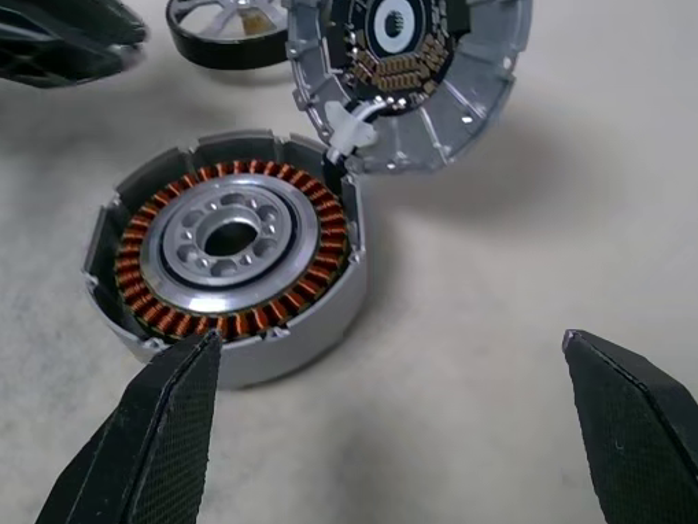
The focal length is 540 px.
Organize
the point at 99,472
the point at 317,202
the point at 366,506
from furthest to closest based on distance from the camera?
1. the point at 317,202
2. the point at 366,506
3. the point at 99,472

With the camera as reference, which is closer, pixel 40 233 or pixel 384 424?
pixel 384 424

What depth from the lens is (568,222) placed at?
0.634 feet

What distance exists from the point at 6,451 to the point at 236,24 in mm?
212

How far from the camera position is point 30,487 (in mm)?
145

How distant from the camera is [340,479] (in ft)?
0.47

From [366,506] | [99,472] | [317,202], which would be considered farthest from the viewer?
[317,202]

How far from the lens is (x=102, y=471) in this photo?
0.07 meters

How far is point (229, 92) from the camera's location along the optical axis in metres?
0.26

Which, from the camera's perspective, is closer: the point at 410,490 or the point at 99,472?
the point at 99,472

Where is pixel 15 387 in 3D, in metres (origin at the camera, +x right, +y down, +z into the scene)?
(-0.105, 0.040, 0.165)

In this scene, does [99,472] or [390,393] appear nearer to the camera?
[99,472]

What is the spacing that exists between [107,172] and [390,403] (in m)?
0.16

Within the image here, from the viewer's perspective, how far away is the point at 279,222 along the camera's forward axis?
16.9cm

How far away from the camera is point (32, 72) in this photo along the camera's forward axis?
0.17 metres

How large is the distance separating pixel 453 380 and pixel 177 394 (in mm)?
99

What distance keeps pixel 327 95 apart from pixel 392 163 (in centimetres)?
3.7

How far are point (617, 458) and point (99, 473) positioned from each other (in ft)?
0.24

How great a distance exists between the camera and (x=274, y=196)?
0.17 meters

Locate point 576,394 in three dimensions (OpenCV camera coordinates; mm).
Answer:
(42, 24, 99)

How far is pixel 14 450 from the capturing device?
15.2 cm

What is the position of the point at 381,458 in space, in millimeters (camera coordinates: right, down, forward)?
(9, 53, 144)
